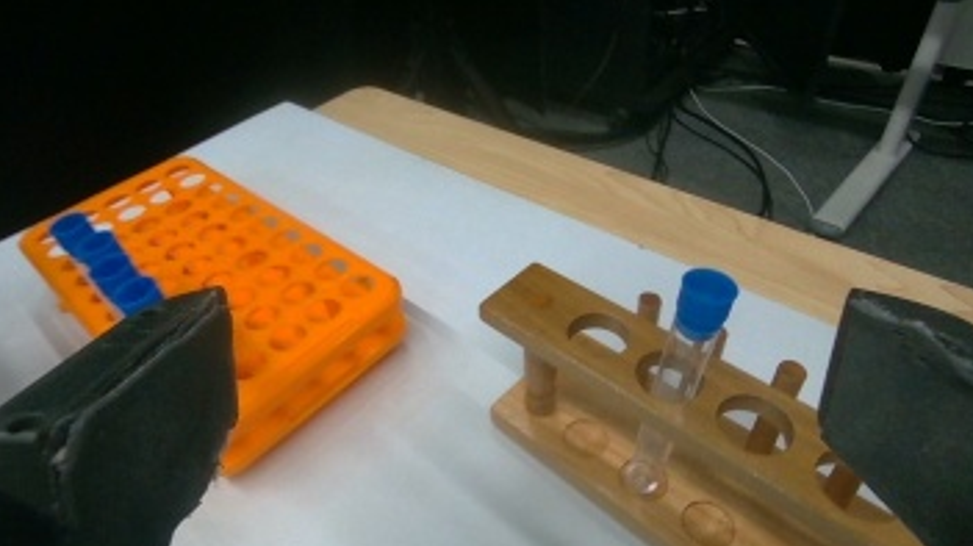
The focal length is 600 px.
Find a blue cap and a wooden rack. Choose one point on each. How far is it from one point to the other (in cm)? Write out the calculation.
Blue cap: at (708, 292), depth ≈ 18.0 cm
Wooden rack: at (760, 519), depth ≈ 23.5 cm
Offset across the image ≈ 10.1 cm
Depth offset = 23.5 - 18.0 = 5.5 cm
Distance = sqrt(offset across the image^2 + depth offset^2) = sqrt(10.1^2 + 5.5^2) = 11.5 cm
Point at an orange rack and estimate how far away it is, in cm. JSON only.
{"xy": [198, 228], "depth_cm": 36.8}
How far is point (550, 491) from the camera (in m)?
0.269
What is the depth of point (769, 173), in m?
1.506
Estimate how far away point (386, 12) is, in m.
1.535
